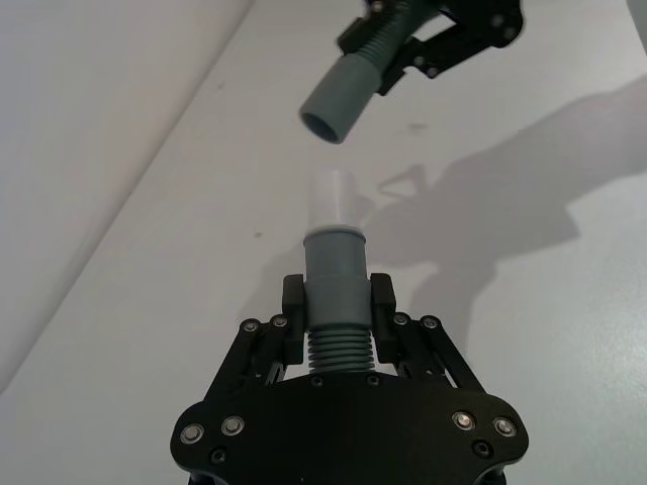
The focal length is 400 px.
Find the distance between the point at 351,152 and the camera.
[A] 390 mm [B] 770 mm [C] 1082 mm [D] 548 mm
A
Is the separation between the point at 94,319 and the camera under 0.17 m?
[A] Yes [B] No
B
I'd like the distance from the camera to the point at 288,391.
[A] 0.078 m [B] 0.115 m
B
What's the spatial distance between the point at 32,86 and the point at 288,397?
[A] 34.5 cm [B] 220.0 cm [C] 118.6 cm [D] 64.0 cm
A
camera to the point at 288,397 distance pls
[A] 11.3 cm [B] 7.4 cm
A
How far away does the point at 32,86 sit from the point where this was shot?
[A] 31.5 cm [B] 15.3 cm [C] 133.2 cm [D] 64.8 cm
A
